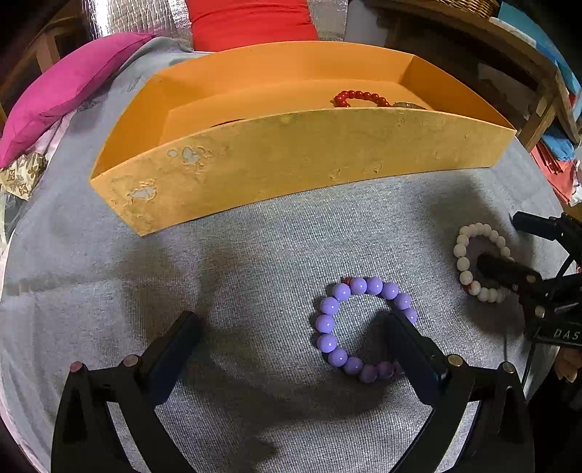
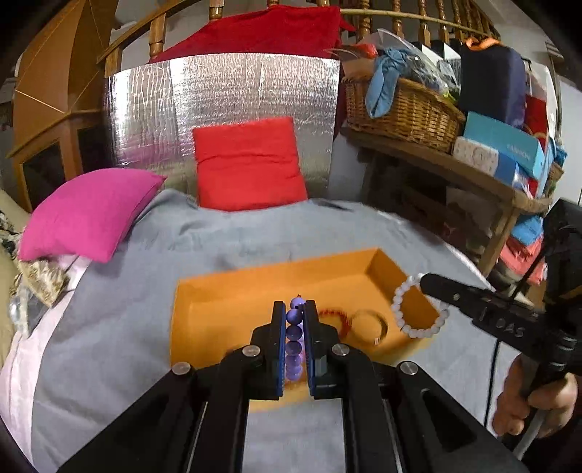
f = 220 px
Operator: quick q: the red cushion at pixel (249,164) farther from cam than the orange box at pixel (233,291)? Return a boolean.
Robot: true
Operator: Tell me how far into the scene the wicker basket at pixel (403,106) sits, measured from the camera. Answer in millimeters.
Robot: 530 mm
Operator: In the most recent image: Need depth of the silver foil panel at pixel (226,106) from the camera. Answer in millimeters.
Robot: 731 mm
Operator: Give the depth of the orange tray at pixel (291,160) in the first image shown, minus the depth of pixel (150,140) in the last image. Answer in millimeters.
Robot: -583 mm
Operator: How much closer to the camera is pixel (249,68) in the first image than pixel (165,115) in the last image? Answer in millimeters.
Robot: 464 mm
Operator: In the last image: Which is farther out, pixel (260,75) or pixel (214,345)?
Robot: pixel (260,75)
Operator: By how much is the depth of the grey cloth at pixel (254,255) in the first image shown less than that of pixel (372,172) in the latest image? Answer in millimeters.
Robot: 949 mm
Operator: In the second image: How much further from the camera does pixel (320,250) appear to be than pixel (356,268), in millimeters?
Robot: 90 mm
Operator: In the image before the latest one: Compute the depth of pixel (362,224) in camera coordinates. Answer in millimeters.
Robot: 131 mm
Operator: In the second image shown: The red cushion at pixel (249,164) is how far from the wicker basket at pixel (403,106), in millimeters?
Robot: 577 mm
